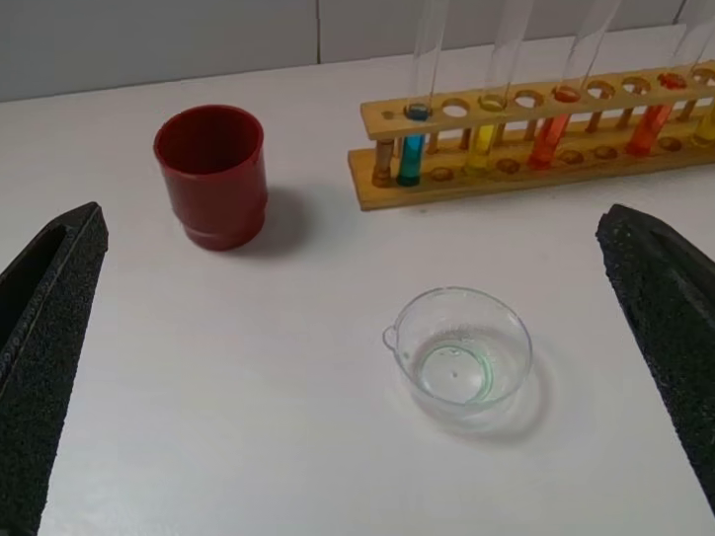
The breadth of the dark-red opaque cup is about 0.070 m.
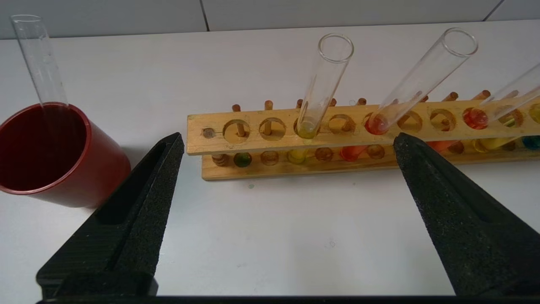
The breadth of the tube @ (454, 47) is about 0.018 m.
